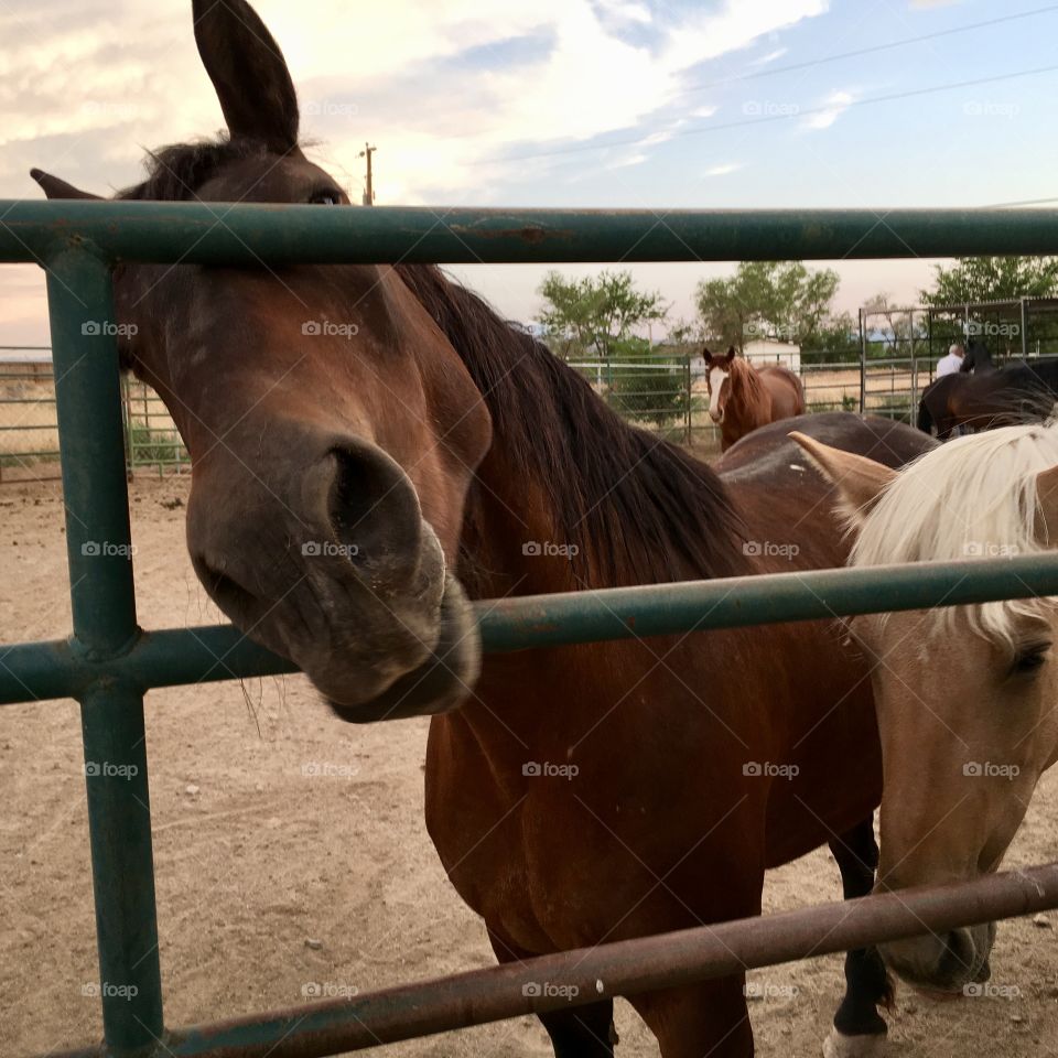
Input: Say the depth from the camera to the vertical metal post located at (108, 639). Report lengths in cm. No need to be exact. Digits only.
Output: 156
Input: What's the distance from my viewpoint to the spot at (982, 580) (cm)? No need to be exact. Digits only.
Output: 178
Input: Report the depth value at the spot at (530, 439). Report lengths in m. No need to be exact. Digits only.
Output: 2.29
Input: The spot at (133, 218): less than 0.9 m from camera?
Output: No
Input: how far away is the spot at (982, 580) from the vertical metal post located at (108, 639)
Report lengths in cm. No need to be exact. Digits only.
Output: 103
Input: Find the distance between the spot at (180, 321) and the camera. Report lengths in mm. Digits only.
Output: 1809
